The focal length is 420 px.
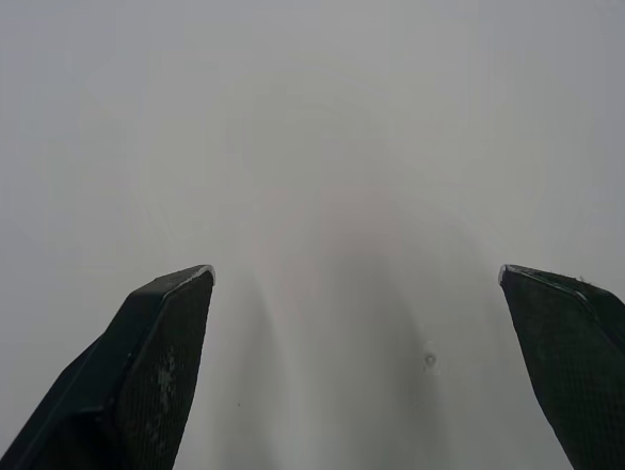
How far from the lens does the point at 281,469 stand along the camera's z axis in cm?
11.7

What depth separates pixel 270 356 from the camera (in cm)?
13.2

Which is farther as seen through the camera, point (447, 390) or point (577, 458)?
point (447, 390)

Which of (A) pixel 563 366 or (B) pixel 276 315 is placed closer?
(A) pixel 563 366

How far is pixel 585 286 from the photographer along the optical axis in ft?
0.241

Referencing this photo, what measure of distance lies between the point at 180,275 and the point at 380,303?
7.0cm

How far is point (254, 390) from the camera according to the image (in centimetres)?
12.7

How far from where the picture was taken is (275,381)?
12.8 cm

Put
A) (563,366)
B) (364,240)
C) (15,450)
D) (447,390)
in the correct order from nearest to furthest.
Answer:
1. (15,450)
2. (563,366)
3. (447,390)
4. (364,240)

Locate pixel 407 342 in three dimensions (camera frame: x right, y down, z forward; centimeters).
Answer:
(3.0, 3.3, 13.0)

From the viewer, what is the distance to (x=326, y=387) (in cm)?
12.7

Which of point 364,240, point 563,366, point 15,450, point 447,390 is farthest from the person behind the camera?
point 364,240

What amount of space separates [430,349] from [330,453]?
0.139 ft

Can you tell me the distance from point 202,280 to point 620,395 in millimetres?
78

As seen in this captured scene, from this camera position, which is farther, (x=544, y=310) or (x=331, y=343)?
(x=331, y=343)

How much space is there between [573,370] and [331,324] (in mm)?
75

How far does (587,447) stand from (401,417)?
0.060m

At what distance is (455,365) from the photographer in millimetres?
124

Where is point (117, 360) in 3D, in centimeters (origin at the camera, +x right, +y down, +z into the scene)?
(-2.7, 1.8, 5.9)

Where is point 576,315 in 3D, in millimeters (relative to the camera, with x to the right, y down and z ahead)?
(45, 14, 70)

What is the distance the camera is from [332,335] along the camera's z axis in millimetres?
133

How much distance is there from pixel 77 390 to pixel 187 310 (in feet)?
0.087

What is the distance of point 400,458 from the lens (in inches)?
4.56
